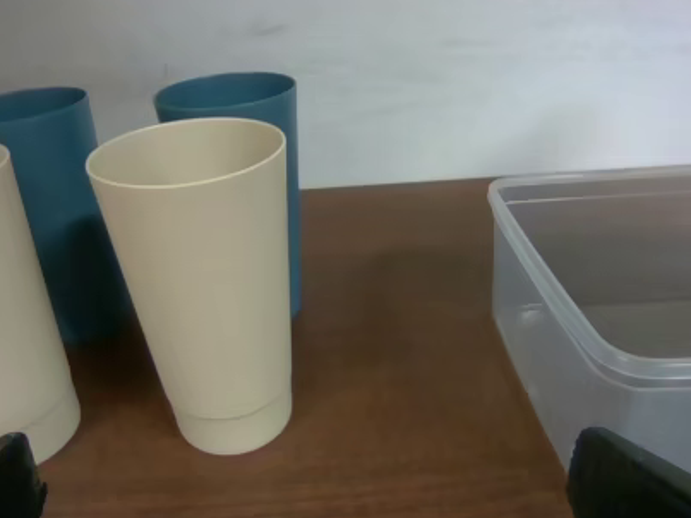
sideways move needed to align with the blue cup at pixel (36, 119)? Measure in cm. Format: JSON Use signs: + is right.
Answer: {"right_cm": -16.0}
how far is the blue cup at pixel (36, 119) in front of gripper along the direction its pointing
Measure in cm. Format: JSON
Answer: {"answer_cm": 25.7}
Relative to my gripper, is the container at pixel (676, 290) on the left or the right? Format: JSON
Answer: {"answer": "right"}
How much reach is still needed along the approach axis to get level with the container at pixel (676, 290)? Measure in cm. Format: JSON
Answer: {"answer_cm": 27.4}
